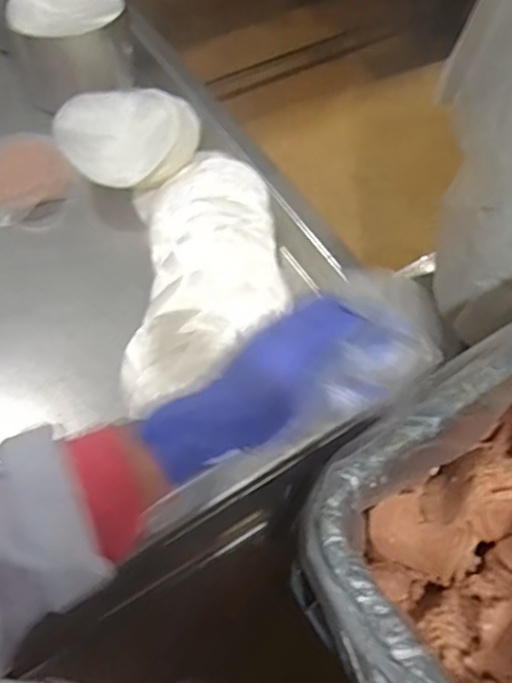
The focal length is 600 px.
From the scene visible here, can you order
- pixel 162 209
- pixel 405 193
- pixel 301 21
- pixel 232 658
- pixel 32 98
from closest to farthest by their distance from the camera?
1. pixel 162 209
2. pixel 32 98
3. pixel 232 658
4. pixel 405 193
5. pixel 301 21

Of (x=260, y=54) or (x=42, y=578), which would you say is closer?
(x=42, y=578)

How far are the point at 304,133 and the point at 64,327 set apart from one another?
1.44 meters

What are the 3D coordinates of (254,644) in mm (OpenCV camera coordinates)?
(-3, 554, 1104)

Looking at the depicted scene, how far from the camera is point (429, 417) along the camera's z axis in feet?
1.56

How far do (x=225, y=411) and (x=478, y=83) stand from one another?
774 millimetres

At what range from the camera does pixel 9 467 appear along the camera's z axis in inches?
13.32

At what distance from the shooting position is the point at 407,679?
0.38 m

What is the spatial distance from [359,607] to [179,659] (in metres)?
0.84

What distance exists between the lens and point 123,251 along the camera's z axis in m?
0.62

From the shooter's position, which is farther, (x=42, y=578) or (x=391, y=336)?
(x=391, y=336)

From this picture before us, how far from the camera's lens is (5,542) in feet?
1.06

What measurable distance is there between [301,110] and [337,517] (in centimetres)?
167.7

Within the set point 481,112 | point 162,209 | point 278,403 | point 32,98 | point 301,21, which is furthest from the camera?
point 301,21

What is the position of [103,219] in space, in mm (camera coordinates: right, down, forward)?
(-167, -134, 647)

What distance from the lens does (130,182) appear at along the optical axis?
0.62 m

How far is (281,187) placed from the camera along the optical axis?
666mm

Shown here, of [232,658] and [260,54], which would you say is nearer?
[232,658]

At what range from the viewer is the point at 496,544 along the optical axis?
0.56m

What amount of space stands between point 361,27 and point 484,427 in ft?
6.53

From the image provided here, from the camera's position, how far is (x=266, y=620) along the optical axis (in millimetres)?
1109

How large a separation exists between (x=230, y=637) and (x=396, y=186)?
4.242 feet

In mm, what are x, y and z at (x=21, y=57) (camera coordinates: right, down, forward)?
(-283, -342, 705)
